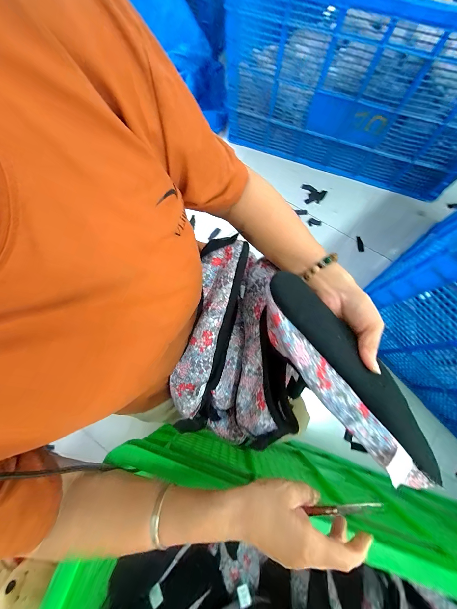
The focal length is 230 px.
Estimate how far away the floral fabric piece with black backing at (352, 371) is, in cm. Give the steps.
Endpoints: (271, 278), (440, 471)
True size ≈ 27.5 cm
Size in the image = sqrt((440 - 271)^2 + (471 - 278)^2) = 257 px
Distance from the camera = focal length * true size / size in the image = 230 * 27.5 / 257 = 24.6 cm
